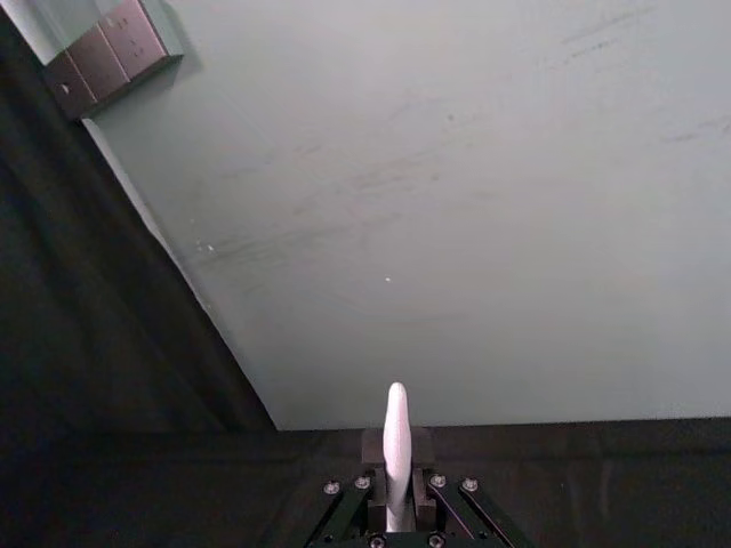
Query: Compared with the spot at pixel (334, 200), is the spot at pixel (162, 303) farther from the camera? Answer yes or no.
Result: Yes.
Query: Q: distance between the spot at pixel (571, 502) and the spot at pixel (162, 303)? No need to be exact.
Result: 31 in.
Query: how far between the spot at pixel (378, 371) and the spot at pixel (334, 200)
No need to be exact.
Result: 14 in.
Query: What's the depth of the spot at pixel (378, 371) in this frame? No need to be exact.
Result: 34 in.
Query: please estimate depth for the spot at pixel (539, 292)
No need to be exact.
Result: 27 in.
